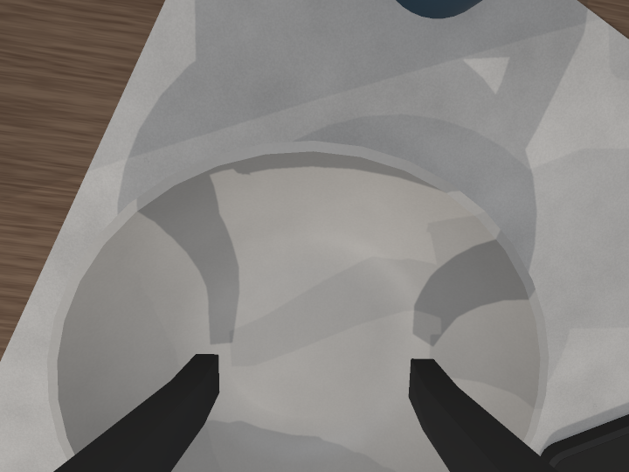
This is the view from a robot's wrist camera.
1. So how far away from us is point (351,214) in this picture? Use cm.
12.8 centimetres
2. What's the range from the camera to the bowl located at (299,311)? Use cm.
14.5 centimetres
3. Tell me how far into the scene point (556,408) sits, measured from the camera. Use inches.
6.5 inches
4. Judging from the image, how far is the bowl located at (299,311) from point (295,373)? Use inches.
1.1 inches
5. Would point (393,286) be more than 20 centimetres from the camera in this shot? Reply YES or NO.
NO
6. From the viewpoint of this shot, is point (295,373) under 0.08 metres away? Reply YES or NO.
NO
